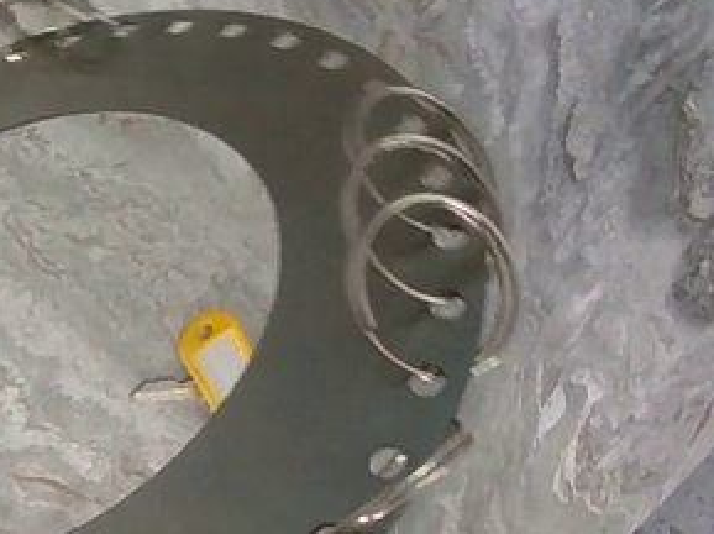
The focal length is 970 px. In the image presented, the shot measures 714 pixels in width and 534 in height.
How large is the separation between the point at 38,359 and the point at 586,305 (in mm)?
273

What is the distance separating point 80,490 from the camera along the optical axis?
313 millimetres

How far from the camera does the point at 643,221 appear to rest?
0.45 metres

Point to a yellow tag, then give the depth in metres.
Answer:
(203, 359), 0.316 metres

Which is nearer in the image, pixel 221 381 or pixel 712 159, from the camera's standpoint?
pixel 221 381

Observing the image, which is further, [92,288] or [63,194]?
[92,288]

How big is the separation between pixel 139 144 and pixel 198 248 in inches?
1.71

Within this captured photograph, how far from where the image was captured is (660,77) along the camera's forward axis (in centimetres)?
40.3

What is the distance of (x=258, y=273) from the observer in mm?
315

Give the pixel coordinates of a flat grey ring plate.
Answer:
[11, 107]

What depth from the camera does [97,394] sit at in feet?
0.97

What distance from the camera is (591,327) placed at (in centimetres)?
47.7

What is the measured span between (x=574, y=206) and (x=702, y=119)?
0.07m

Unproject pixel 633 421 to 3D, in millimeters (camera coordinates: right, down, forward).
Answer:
(156, 89, 572)

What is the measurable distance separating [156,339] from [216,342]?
22 millimetres

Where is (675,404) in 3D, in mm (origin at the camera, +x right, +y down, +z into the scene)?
(186, 82, 597)

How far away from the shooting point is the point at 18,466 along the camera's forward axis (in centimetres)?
28.9

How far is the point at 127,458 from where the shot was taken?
0.32m

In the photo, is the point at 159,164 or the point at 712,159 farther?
the point at 712,159
